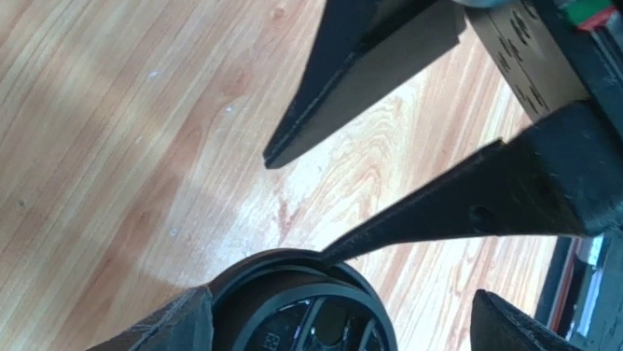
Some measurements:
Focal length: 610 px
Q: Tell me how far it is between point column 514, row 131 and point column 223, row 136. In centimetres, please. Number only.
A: 22.7
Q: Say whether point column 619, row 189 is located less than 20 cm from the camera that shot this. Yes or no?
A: yes
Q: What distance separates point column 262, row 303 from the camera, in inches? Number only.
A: 7.4
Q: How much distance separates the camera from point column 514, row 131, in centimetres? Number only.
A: 43.3
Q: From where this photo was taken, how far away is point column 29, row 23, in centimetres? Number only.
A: 26.9
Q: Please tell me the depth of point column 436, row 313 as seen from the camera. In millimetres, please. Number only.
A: 365
